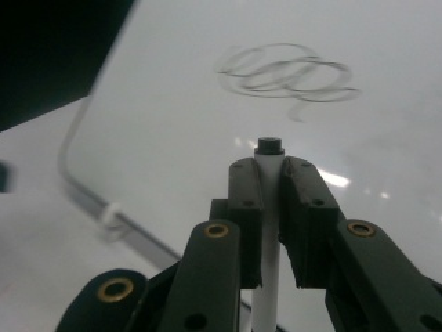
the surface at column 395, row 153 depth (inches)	7.2
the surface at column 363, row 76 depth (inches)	8.1
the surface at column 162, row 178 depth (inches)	10.6
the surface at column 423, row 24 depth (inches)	7.7
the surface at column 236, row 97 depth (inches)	10.0
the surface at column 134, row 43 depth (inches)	13.3
